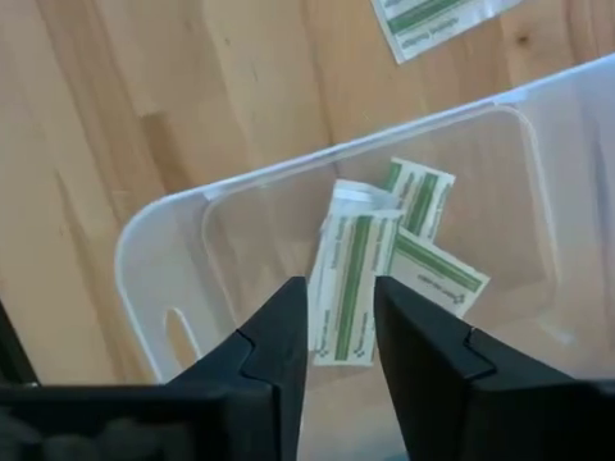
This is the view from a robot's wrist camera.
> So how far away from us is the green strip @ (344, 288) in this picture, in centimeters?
20.5 cm
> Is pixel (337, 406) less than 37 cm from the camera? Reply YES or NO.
YES
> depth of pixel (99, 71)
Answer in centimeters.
18.9 cm
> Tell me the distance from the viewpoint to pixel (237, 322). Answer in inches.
8.6 in
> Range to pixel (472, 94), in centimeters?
20.1 cm
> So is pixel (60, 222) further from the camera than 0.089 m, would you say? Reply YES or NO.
YES
